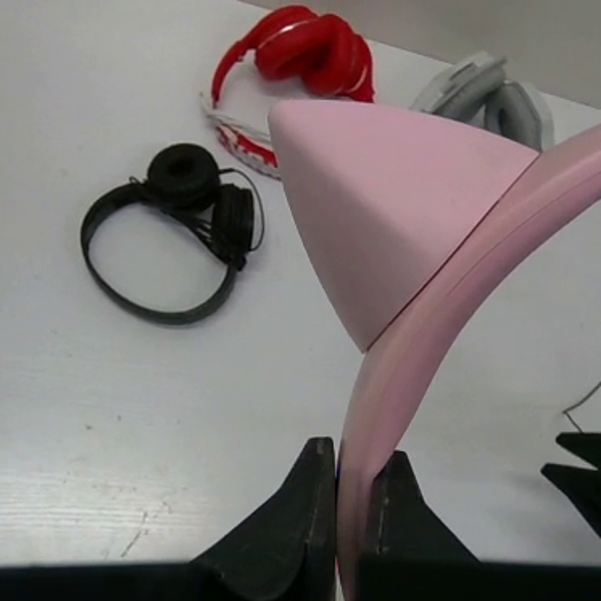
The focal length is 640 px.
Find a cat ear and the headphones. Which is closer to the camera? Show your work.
Cat ear: at (389, 186), depth ≈ 11.4 cm
Headphones: at (471, 89), depth ≈ 70.8 cm
Comparison: 11.4 < 70.8
Answer: cat ear
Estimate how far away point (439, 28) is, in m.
0.784
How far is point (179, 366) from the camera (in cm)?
59.4
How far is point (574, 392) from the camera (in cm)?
74.1
